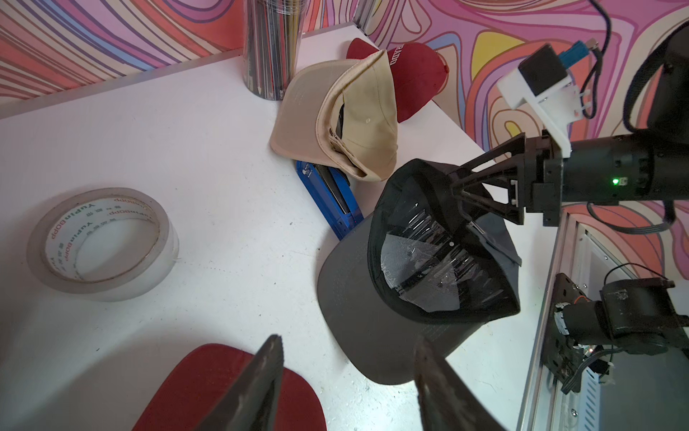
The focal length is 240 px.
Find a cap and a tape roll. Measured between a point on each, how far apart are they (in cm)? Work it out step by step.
Cap: pixel (336, 123), depth ≈ 38.4 cm
Tape roll: pixel (89, 211), depth ≈ 23.7 cm
Difference across the image ≈ 27.1 cm
Depth difference = 38.4 - 23.7 = 14.7 cm
Straight-line distance = √(difference across the image² + depth difference²) = √(27.1² + 14.7²) = 30.8 cm
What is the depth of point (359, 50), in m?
0.542
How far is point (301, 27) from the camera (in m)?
0.360
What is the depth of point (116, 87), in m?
0.350
